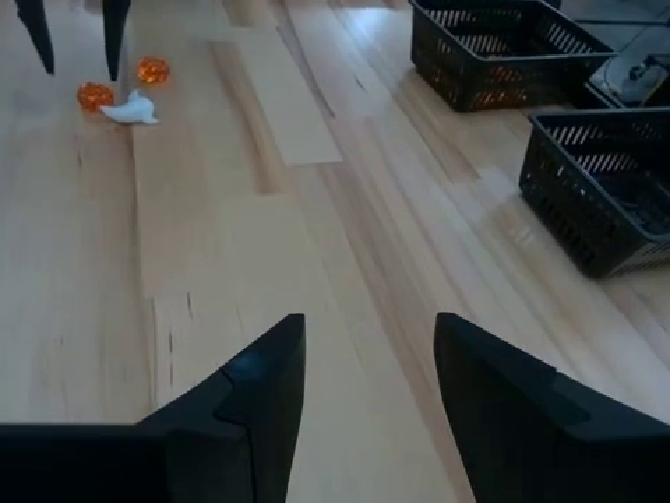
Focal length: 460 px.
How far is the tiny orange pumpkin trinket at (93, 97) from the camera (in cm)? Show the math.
True size ~ 2.3 cm
Endpoints: (77, 97), (113, 97)
Size in the image = 113 - 77 = 36 px
Depth = focal length * true size / size in the image = 460 * 2.3 / 36 = 29.4 cm
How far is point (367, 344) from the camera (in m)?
0.222
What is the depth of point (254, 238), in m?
0.255
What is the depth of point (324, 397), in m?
0.201
